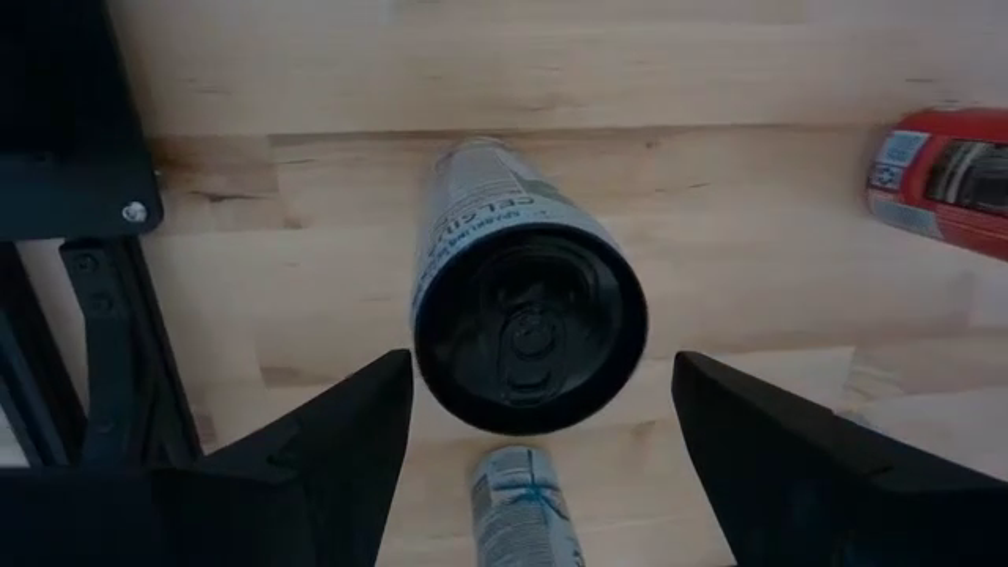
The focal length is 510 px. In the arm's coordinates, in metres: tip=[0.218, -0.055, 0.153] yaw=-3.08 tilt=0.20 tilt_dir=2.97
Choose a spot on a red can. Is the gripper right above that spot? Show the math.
Red can: at (939, 164)
Going straight down, the gripper lands at: (540, 350)
Error right in the image ≈ 0.218 m
Error up in the image ≈ 0.021 m
Image right, in the arm's axes = (cos(yaw), sin(yaw)) = (cos(-3.08), sin(-3.08)) = (-0.998, -0.062)
Image up, in the arm's axes = (-sin(yaw), cos(yaw)) = (0.062, -0.998)
Move = error right * image right + error up * image up = 0.218 * (-0.998, -0.062) + 0.021 * (0.062, -0.998) = (-0.216, -0.034) m
Goal = tip + move = (0.218, -0.055) + (-0.216, -0.034) = (0.002, -0.089) m
Distance to move = sqrt((-0.216)^2 + (-0.034)^2) = 0.219 m
Lined up (within 0.02 m)? 0.219 >= 0.02, so no
